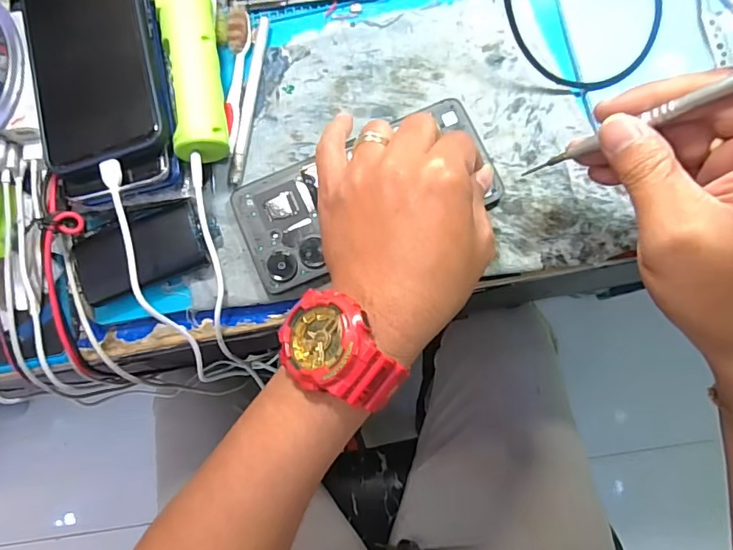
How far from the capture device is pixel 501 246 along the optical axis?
321mm

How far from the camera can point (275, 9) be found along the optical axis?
0.350m

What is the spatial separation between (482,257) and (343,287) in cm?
7.6

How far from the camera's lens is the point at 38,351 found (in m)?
0.317

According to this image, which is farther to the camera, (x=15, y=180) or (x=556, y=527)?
(x=556, y=527)

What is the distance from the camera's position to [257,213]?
0.320m

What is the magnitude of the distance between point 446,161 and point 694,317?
0.429ft

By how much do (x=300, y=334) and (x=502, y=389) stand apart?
0.365 m

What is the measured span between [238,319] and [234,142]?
0.122m

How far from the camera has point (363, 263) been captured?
0.252 meters

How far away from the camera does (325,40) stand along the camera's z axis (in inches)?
13.73

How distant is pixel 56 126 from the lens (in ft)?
1.034

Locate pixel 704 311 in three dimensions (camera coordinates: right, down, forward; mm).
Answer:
(146, 16, 225)

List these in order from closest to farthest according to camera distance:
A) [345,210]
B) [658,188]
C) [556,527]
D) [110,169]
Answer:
[658,188]
[345,210]
[110,169]
[556,527]

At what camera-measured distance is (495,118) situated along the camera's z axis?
0.338 meters

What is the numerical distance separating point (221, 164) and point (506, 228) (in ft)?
0.647

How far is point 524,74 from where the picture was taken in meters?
0.339

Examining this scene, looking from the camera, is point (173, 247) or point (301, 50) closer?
point (173, 247)

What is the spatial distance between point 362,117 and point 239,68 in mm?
95

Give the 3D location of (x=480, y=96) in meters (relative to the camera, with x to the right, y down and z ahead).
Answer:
(0.076, -0.121, 0.340)

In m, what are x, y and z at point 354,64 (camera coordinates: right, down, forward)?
(-0.010, -0.149, 0.346)

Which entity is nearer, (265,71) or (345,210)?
(345,210)

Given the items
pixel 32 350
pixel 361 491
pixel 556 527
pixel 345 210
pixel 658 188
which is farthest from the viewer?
pixel 361 491
